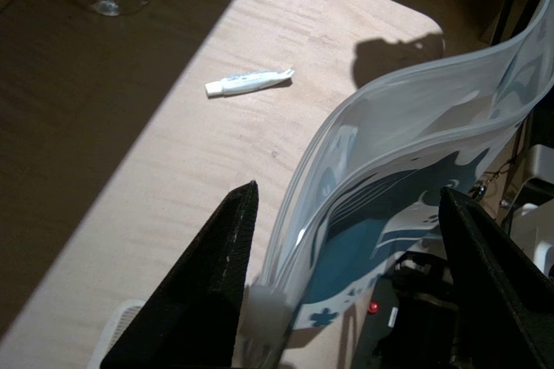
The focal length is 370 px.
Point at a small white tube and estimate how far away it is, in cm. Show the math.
Position in the image: (248, 82)
Edge pixels: (206, 91), (293, 73)
Span in the image = sqrt((293 - 206)^2 + (91 - 73)^2) = 89 px
Real span ≈ 7.2 cm
Distance from the camera = focal length * real span / span in the image = 370 * 7.2 / 89 = 29.9 cm
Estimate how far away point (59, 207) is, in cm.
24.4
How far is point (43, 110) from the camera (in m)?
0.265
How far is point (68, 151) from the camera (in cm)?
25.8
